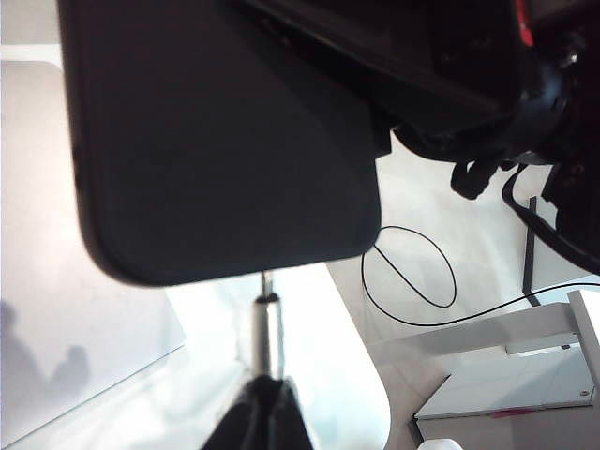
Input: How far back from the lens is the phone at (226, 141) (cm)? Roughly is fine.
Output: 9cm
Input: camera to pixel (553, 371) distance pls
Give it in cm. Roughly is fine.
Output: 139cm
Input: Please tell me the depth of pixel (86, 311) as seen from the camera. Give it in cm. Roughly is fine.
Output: 27cm
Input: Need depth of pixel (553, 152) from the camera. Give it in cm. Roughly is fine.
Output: 20cm
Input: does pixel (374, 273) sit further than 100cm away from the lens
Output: yep
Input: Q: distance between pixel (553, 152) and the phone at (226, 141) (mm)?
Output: 169mm
